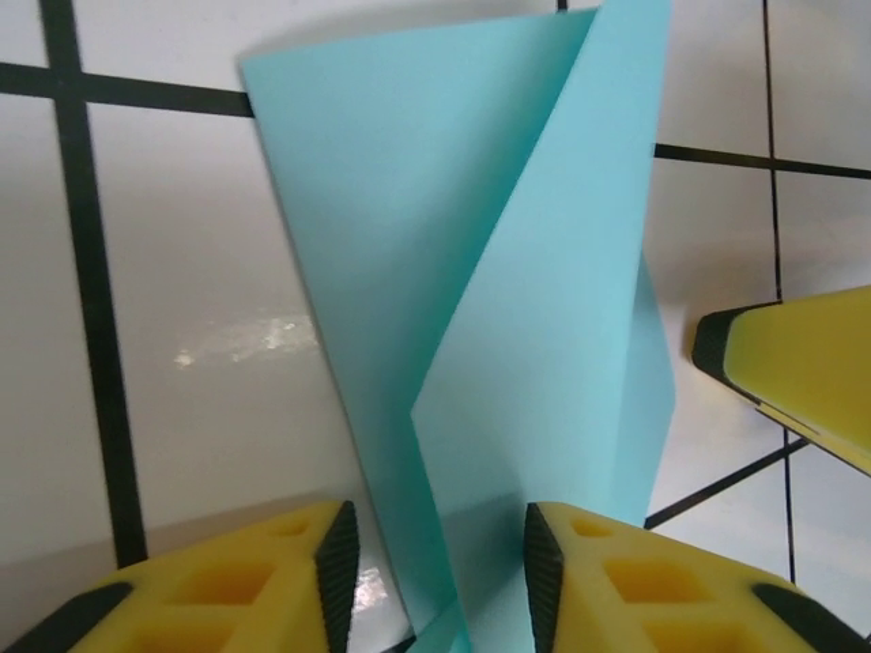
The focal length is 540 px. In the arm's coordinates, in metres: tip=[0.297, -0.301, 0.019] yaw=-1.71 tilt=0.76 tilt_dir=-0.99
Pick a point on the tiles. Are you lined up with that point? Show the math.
Tiles: pixel (711, 229)
Going straight down, the gripper lands at: (407, 509)
Gap right in the picture: about 0.105 m
Gap up in the picture: about 0.065 m
Picture right, in the arm's axes = (cos(yaw), sin(yaw)) = (cos(-1.71), sin(-1.71)) = (-0.139, -0.990)
Picture up, in the arm's axes = (-sin(yaw), cos(yaw)) = (0.990, -0.139)
Move = gap right * picture right + gap up * picture up = 0.105 * (-0.139, -0.990) + 0.065 * (0.990, -0.139) = (0.050, -0.113) m
New position = tip + move = (0.297, -0.301) + (0.050, -0.113) = (0.347, -0.414) m
Distance to move = sqrt(0.050^2 + (-0.113)^2) = 0.124 m
Lined up (within 0.02 m)? 0.124 >= 0.02, so no
